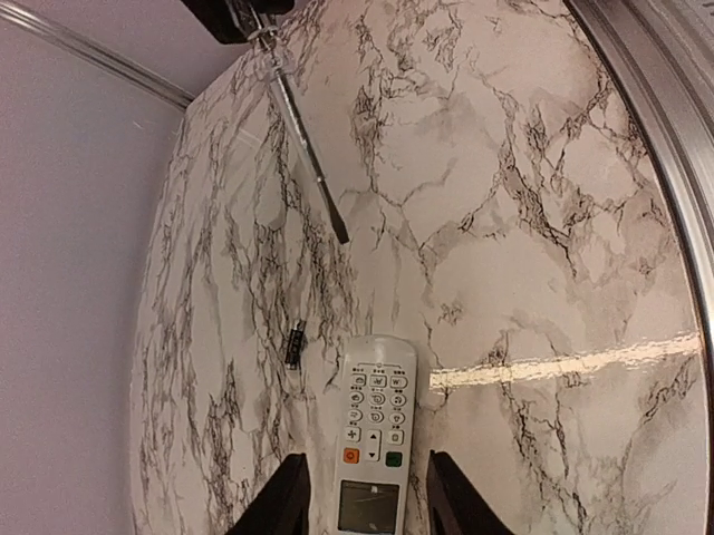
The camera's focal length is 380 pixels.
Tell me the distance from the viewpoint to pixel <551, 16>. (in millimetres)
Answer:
About 234 mm
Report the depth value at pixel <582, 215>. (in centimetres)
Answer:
About 19.4 cm
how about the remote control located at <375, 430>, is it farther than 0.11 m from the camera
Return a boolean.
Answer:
True
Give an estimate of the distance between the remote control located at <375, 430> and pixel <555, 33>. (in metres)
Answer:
About 0.320 m
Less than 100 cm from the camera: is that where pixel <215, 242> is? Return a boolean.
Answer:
True
